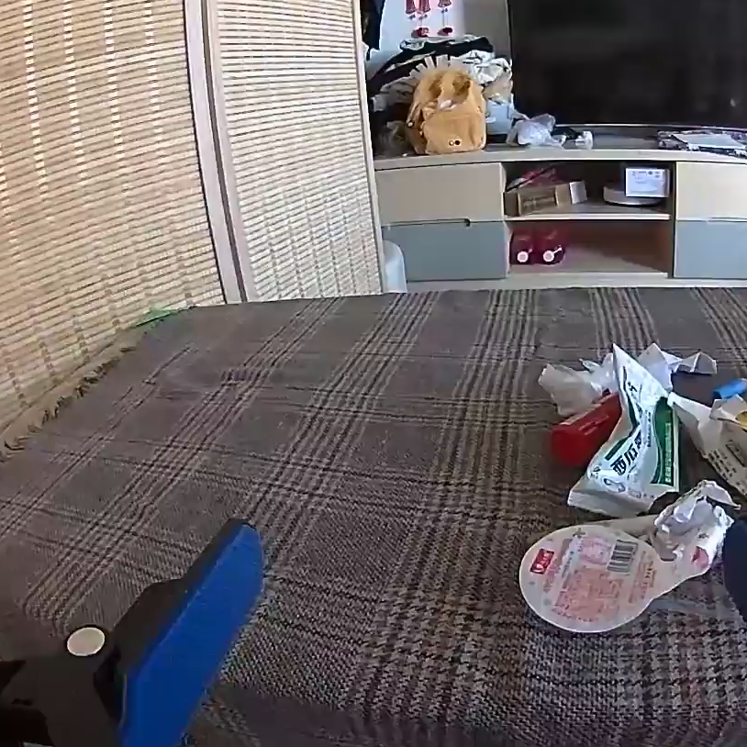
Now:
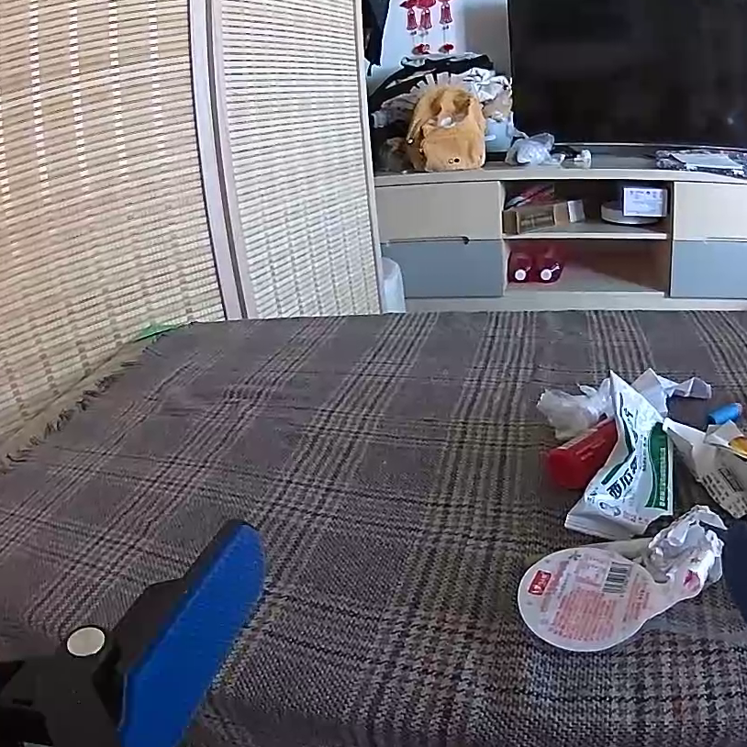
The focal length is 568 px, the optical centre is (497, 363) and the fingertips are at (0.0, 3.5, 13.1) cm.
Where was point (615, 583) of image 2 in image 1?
[620, 562]
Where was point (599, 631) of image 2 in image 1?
[604, 612]
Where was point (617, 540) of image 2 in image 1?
[622, 517]
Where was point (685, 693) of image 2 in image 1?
[693, 676]
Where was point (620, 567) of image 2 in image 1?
[626, 545]
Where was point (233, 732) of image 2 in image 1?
[229, 720]
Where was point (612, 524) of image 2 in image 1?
[617, 501]
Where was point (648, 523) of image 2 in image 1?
[653, 500]
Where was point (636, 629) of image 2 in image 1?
[642, 609]
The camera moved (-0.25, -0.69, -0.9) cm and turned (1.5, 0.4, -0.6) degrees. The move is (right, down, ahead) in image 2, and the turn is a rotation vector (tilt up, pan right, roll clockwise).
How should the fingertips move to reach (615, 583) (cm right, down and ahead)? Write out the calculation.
Same point in image 1: (620, 562)
Lens distortion: too large to triangulate
Depth ~ 26.9 cm
Right of the camera ~ 6.0 cm
Down from the camera ~ 11.2 cm
Offset = (right, down, depth) - fingertips = (6.0, 11.2, 26.9) - (0.0, 3.5, 13.1) = (6.0, 7.7, 13.8) cm
Is that point where the fingertips would close? no
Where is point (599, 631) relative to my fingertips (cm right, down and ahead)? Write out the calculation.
Same point in image 1: (604, 612)
Lens distortion: too large to triangulate
Depth ~ 24.2 cm
Right of the camera ~ 4.8 cm
Down from the camera ~ 12.6 cm
Offset = (right, down, depth) - fingertips = (4.8, 12.6, 24.2) - (0.0, 3.5, 13.1) = (4.8, 9.1, 11.1) cm
Is that point where the fingertips would close? no
